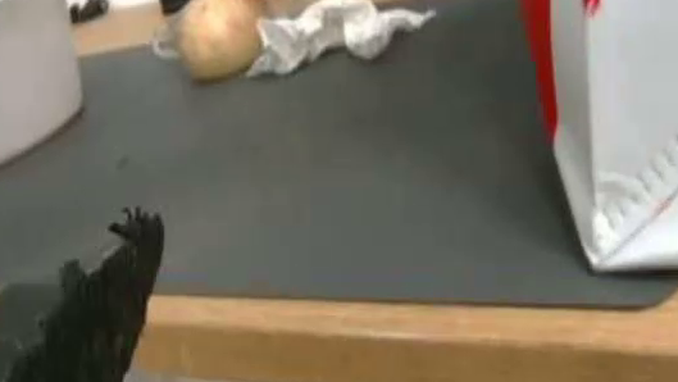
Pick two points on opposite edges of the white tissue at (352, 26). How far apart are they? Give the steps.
Actual size ~ 14.7 cm
Opposite edges: (262, 42), (433, 12)
Apparent size = sqrt((433 - 262)**2 + (42 - 12)**2) = 174 px
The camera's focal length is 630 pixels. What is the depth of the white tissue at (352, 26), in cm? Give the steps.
Distance from the camera = focal length * actual size / apparent size = 630 * 14.7 / 174 = 53.2 cm
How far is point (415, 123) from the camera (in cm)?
36.3
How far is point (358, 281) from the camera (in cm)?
25.2
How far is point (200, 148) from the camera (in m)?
0.421
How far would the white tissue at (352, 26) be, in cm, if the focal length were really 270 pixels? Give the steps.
Distance from the camera = focal length * actual size / apparent size = 270 * 14.7 / 174 = 22.8 cm
